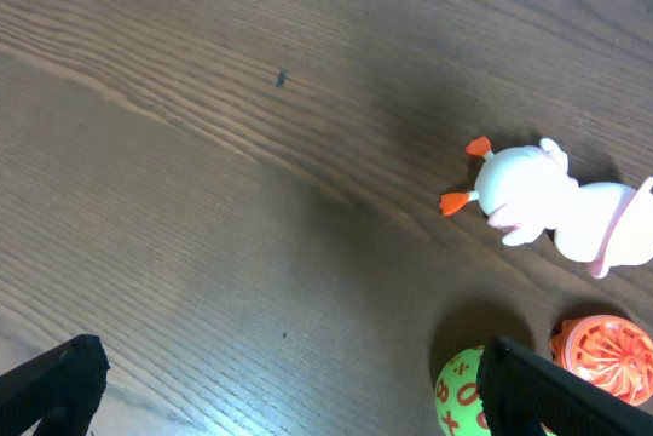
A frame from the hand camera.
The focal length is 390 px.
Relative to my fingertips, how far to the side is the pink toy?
right 0.190m

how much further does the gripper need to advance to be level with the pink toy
~0.133m

